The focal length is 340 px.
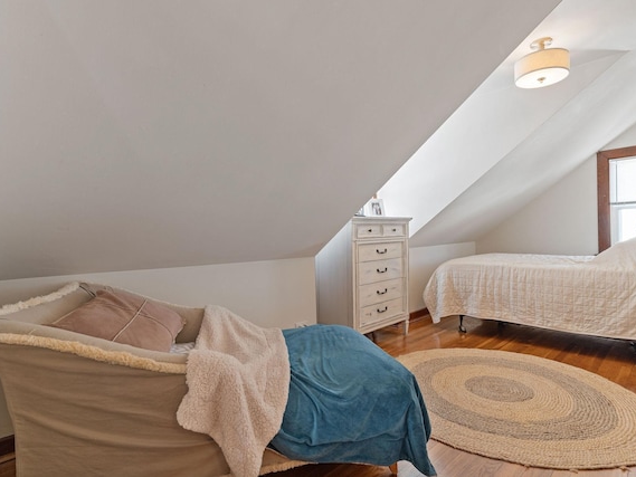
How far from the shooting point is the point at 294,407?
1208 millimetres

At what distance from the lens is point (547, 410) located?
181cm

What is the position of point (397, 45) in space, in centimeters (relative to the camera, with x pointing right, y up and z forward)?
(32, 77, 135)

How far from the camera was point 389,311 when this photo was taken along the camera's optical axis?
9.80ft

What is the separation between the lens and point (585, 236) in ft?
13.7

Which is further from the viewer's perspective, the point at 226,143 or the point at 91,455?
the point at 226,143

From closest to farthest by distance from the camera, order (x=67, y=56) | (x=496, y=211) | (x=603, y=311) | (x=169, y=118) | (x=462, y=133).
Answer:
(x=67, y=56) < (x=169, y=118) < (x=603, y=311) < (x=462, y=133) < (x=496, y=211)

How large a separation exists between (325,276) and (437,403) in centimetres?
134

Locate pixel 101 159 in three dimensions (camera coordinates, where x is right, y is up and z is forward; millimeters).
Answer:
(-768, 281, 1239)

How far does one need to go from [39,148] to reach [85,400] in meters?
0.80

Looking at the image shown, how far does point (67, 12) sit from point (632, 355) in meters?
3.74

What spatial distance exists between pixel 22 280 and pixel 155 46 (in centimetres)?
130

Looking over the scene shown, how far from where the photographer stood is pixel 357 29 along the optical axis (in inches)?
47.8

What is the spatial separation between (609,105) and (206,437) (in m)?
4.01

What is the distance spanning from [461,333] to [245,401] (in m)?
2.71

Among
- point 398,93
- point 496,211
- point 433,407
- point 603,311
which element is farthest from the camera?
point 496,211

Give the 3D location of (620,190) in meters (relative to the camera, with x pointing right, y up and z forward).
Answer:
(3.66, 0.58, 4.01)

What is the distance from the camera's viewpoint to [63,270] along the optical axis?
169 cm

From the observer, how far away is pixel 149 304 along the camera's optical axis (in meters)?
1.58

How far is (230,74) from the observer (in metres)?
1.17

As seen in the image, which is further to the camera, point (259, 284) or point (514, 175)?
point (514, 175)

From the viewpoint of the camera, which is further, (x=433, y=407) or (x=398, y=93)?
(x=433, y=407)

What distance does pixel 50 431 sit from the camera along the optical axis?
41.2 inches
